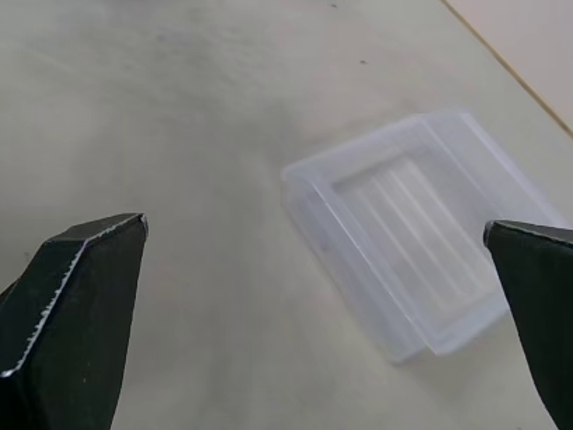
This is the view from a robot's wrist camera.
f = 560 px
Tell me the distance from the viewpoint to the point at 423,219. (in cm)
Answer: The camera is 28.5 cm from the point at 423,219.
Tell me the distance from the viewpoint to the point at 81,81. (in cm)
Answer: The camera is 26.7 cm from the point at 81,81.
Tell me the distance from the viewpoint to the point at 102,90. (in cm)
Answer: The camera is 26.9 cm from the point at 102,90.
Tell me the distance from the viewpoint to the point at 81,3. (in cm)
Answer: The camera is 29.3 cm from the point at 81,3.
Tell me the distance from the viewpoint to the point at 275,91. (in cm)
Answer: The camera is 30.2 cm from the point at 275,91.
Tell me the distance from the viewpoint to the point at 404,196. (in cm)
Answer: The camera is 28.7 cm from the point at 404,196.
